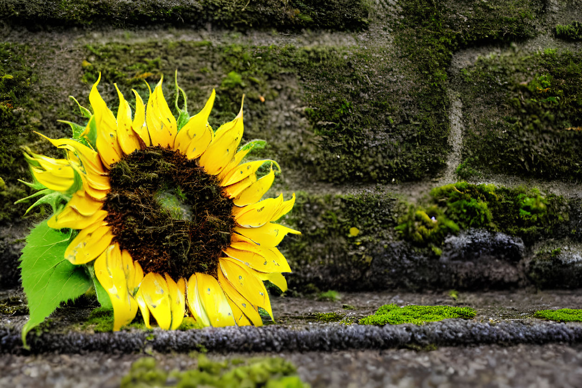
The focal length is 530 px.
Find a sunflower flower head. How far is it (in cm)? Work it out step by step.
Pixel: (163, 215)
Endpoints: (42, 135), (284, 289)
Apparent size = √((284 − 42)² + (289 − 135)²) = 287 px
True size ≈ 20.3 cm
Depth = focal length × true size / apparent size = 530 × 20.3 / 287 = 37.5 cm
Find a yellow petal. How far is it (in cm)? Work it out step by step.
Pixel: (105, 128)
Endpoints: (100, 73), (110, 167)
Apparent size = √((110 − 100)² + (167 − 73)²) = 95 px
True size ≈ 6.5 cm
Depth = focal length × true size / apparent size = 530 × 6.5 / 95 = 36.3 cm
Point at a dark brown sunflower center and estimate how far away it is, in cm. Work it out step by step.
Pixel: (168, 213)
Endpoints: (119, 160), (217, 265)
Apparent size = √((217 − 119)² + (265 − 160)²) = 144 px
True size ≈ 10.1 cm
Depth = focal length × true size / apparent size = 530 × 10.1 / 144 = 37.2 cm
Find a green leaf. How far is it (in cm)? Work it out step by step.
Pixel: (48, 274)
Endpoints: (29, 348), (45, 221)
Apparent size = √((45 − 29)² + (348 − 221)²) = 128 px
True size ≈ 8.5 cm
Depth = focal length × true size / apparent size = 530 × 8.5 / 128 = 35.2 cm
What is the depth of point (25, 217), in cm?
45.1
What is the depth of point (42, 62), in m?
0.470
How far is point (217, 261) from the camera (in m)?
0.394
